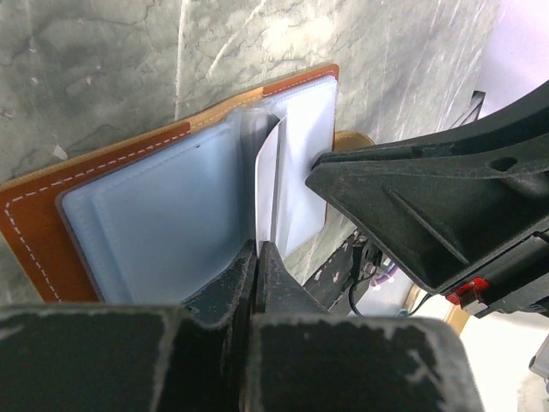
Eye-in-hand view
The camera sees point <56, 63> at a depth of 8.3 cm.
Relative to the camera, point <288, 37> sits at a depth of 14.4 cm.
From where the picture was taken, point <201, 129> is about 12.2 cm away.
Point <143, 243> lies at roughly 11.4 cm from the camera.
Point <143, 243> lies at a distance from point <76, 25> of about 6.5 cm.
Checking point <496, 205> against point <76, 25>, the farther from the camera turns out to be point <496, 205>.
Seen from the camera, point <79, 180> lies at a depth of 9.5 cm.
